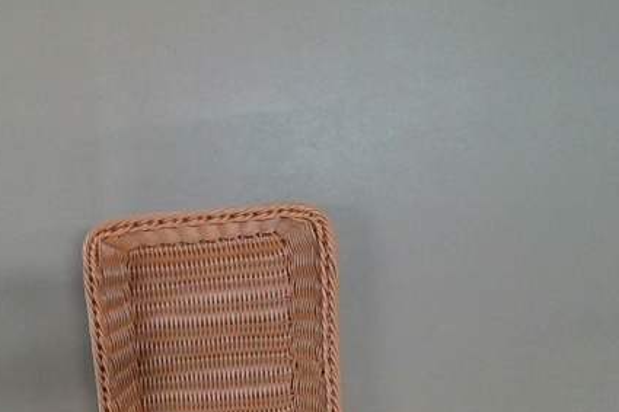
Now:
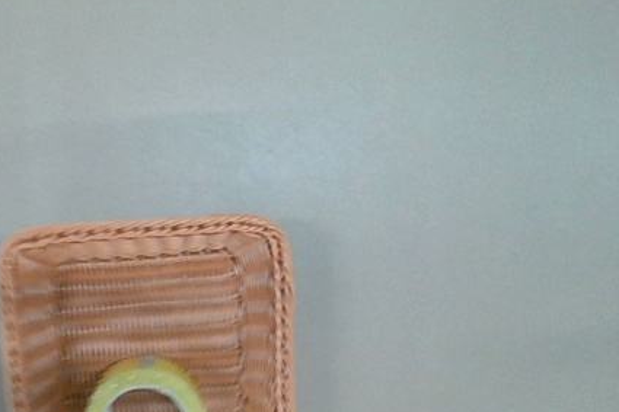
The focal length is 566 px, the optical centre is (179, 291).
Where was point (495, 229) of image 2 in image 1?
[522, 207]
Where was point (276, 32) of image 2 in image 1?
[316, 40]
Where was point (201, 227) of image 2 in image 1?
[255, 215]
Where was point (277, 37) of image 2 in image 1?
[318, 44]
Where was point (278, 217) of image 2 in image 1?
[322, 203]
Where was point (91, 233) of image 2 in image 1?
[161, 222]
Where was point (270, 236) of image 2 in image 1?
[315, 220]
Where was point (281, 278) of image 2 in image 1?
[326, 257]
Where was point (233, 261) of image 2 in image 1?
[283, 243]
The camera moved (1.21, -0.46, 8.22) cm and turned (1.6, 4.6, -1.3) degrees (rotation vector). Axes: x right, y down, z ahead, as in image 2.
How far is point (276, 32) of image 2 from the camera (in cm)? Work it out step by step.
Match in image 1: (316, 40)
Lens distortion: small
Corrected for the turn = (316, 40) rotated by (-1.6, -4.6, 1.3) degrees = (273, 65)
Parallax in y = 65 - 32 = 33 px
Pixels from centre = 65 - 291 = -226 px
Depth = (focal length * move down - pixels from centre * move ahead) / parallax = (566 * (-0.46) - (-226) * 8.22) / 33 = (-260.36 - (-1857.72)) / 33 = 1597.36 / 33 = 48.4 cm
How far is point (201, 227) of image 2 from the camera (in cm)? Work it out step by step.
Match in image 1: (255, 215)
Lens distortion: small
Corrected for the turn = (255, 215) rotated by (-1.6, -4.6, 1.3) degrees = (210, 233)
Parallax in x = 210 - 201 = 9 px, too small to triangulate
Depth by eye ≈ 46.6 cm
